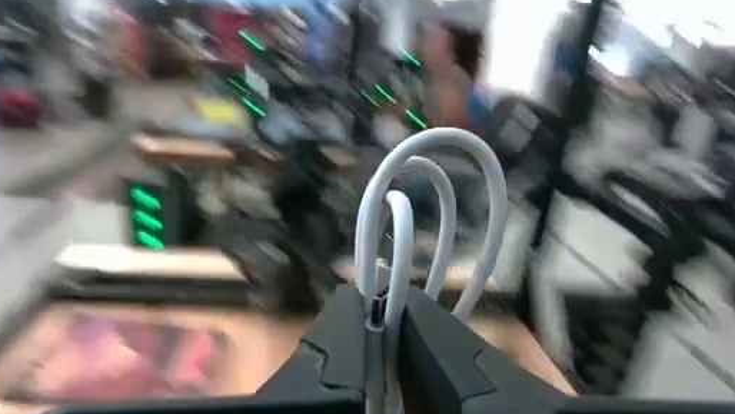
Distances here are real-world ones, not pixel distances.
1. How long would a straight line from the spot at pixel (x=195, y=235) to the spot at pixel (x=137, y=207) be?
341 millimeters.
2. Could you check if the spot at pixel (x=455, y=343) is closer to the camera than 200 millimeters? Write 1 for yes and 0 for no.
1
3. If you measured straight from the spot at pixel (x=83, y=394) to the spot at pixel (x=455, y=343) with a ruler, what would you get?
561 millimeters.
